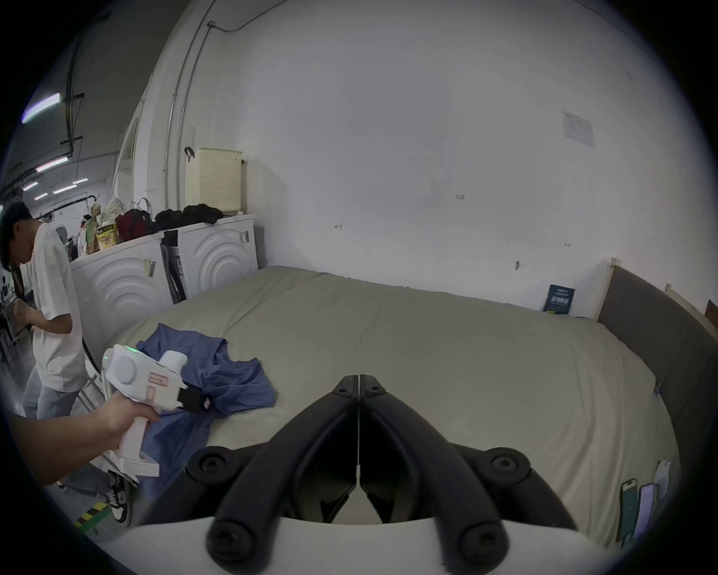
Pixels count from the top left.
**Question:** What's the straight distance from point column 298, row 200 over to point column 307, row 232?
A. 329 mm
B. 218 mm
**Answer:** B.

**Question:** I want to know how far point column 416, row 383 is from the camera.
A. 453 mm
B. 237 mm
**Answer:** A.

**Question:** From this vantage point, how far off is point column 308, row 180?
A. 1169 mm
B. 162 mm
C. 313 mm
D. 605 mm
**Answer:** A.

**Question:** How much distance separates the camera from point column 307, row 232?
A. 2660 mm
B. 1292 mm
C. 627 mm
**Answer:** B.

